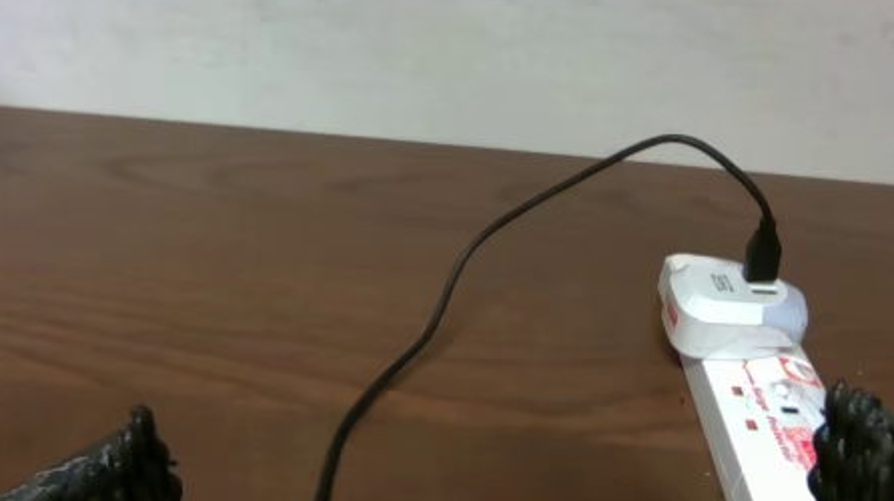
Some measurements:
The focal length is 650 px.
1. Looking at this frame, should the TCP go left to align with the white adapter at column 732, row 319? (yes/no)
no
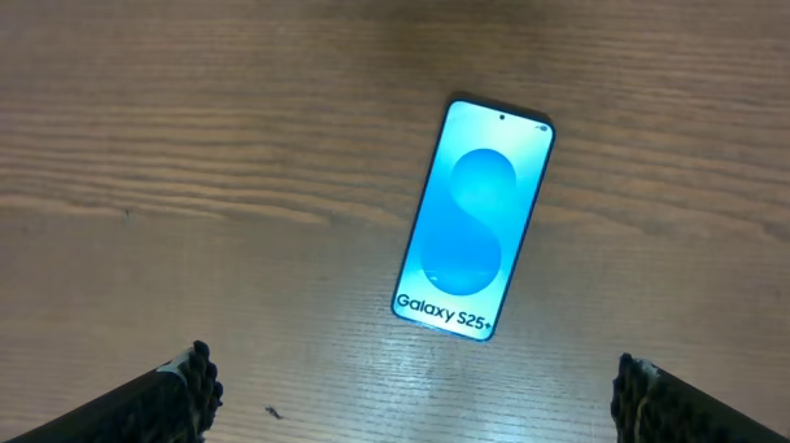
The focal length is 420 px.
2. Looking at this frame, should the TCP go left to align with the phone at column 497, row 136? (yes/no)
no
